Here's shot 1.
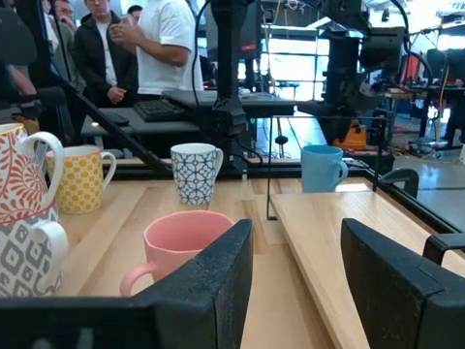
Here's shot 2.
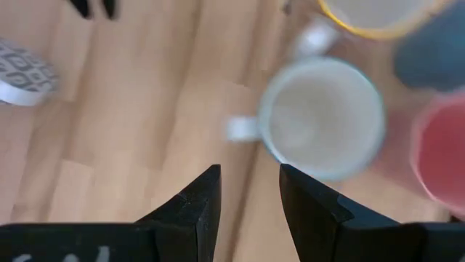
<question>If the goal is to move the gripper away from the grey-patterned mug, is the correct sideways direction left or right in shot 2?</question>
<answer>Right.</answer>
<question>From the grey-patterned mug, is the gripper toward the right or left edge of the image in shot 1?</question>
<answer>Right.</answer>
